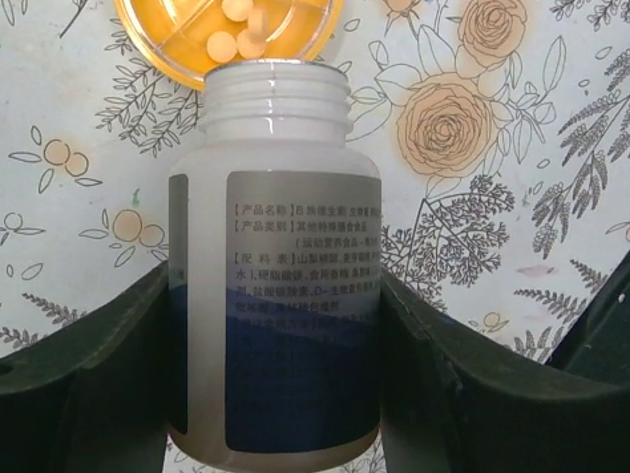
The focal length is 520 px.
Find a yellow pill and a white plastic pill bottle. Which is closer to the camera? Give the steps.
Yellow pill: pixel (235, 5), depth: about 17.4 cm
White plastic pill bottle: pixel (274, 205), depth: about 10.2 cm
Comparison: 10.2 < 17.4
Answer: white plastic pill bottle
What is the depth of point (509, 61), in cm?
19.9
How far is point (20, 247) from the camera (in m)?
0.196
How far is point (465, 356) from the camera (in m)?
0.081
